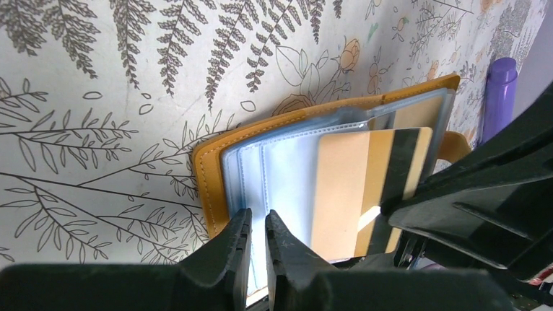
Prompt: Does the purple cylinder at (499, 94) appear on the left or right relative to the tool tip?
Response: right

Prompt: remaining fingertip advance to the purple cylinder at (499, 94)? A rough figure will do.
Response: approximately 268 millimeters

